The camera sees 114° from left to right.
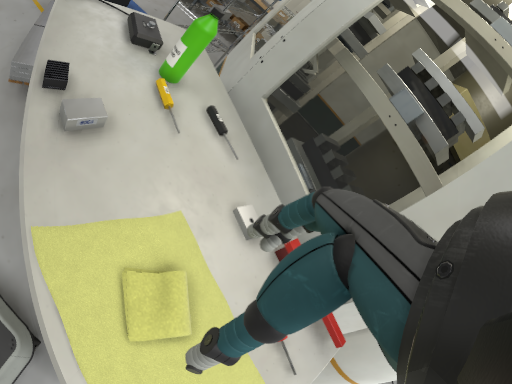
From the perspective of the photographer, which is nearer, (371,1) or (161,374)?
(161,374)

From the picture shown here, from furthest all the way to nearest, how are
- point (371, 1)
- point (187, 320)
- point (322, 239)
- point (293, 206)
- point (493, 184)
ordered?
point (371, 1) → point (493, 184) → point (187, 320) → point (293, 206) → point (322, 239)

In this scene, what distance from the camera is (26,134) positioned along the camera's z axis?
0.936 ft

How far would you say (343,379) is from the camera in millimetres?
973

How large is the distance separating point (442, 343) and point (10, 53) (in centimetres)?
218.7

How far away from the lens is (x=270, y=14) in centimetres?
147.9

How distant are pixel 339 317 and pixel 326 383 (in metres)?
0.649

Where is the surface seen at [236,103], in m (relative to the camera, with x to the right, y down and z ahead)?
(-0.084, -0.381, 1.061)

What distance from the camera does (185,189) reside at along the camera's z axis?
481 millimetres

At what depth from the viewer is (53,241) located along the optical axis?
26.2cm

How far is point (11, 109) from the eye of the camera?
3.052 ft

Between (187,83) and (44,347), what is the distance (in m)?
1.126

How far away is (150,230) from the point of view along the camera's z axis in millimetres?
383

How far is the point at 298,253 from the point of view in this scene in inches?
3.17

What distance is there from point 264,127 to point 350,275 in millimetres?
913

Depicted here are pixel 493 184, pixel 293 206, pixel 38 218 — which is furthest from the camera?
pixel 493 184

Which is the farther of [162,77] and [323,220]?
[162,77]

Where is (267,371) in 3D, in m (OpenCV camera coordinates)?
(0.021, 0.322, 0.384)

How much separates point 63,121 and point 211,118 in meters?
0.386

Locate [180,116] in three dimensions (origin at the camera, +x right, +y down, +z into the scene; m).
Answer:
(-0.180, -0.180, 0.579)

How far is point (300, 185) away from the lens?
2.684 feet

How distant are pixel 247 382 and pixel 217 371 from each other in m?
0.063

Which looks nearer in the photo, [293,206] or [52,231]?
[293,206]
